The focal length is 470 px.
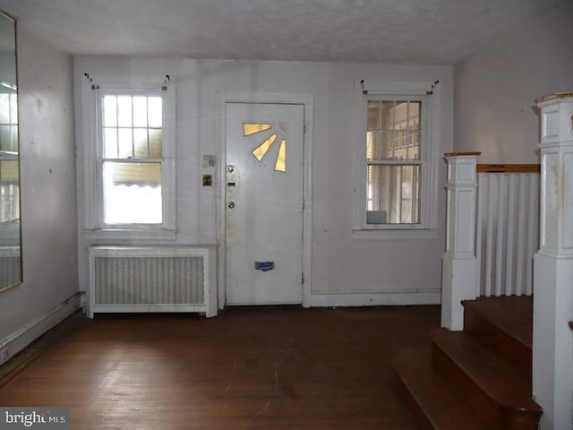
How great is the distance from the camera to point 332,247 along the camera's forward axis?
497cm

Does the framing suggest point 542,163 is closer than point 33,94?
Yes

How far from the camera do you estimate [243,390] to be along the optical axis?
302 centimetres

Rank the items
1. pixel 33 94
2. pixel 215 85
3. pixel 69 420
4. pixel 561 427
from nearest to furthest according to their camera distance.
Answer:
1. pixel 561 427
2. pixel 69 420
3. pixel 33 94
4. pixel 215 85

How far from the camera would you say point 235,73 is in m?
4.79

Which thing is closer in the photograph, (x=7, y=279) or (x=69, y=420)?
(x=69, y=420)

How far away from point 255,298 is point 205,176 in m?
1.38

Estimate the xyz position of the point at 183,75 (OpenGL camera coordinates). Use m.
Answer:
(-1.05, 1.42, -4.76)

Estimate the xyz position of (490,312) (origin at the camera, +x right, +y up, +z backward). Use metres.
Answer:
(1.27, -0.60, -2.91)

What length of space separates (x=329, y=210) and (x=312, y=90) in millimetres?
1252

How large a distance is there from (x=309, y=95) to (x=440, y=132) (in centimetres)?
146

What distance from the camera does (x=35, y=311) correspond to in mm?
3895

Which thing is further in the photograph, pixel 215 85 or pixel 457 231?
pixel 215 85

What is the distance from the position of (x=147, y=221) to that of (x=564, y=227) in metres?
3.88

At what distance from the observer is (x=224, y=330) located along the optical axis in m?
4.23

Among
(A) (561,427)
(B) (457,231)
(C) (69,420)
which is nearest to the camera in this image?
(A) (561,427)

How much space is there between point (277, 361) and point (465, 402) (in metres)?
1.44

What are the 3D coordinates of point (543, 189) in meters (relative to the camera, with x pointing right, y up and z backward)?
(1.12, 0.11, -2.04)

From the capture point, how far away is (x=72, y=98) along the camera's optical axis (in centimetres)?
466

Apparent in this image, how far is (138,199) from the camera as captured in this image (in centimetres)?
482

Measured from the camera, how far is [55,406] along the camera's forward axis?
2795 mm

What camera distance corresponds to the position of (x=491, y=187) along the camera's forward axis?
316 cm

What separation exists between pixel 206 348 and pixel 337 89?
2.89 metres
